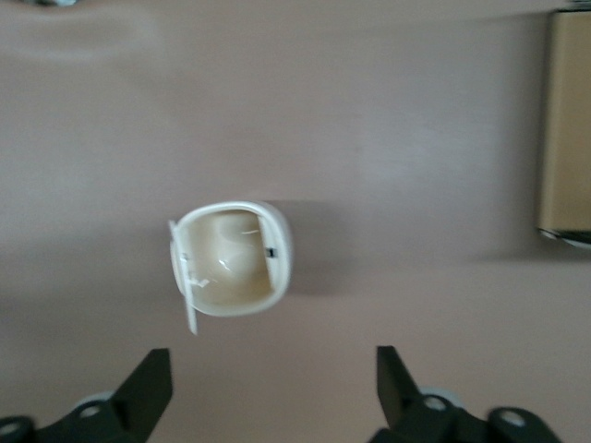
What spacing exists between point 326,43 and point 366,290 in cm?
36.8

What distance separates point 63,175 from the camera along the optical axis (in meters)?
0.556

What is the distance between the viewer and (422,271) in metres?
0.535

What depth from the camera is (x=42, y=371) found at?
595 mm

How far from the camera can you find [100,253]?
22.28 inches

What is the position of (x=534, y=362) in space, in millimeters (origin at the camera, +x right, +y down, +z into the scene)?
(358, 214, 538)

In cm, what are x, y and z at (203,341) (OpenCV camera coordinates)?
(-15.4, 19.3, 57.0)

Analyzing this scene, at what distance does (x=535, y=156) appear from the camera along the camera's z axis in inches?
19.86

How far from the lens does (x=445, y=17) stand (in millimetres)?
493

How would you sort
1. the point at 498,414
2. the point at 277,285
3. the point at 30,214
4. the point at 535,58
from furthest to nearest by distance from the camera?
the point at 30,214
the point at 535,58
the point at 277,285
the point at 498,414

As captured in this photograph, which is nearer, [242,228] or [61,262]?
[242,228]

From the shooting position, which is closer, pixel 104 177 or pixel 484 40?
pixel 484 40

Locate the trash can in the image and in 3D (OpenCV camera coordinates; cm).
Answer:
(235, 260), at (-8.0, 4.9, 44.8)

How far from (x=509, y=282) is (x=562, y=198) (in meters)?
0.139

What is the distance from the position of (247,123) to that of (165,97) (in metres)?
0.130

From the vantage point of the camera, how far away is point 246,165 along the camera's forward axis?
0.535 m

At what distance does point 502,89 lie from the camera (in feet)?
1.634

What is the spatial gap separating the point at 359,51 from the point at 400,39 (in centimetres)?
5.9
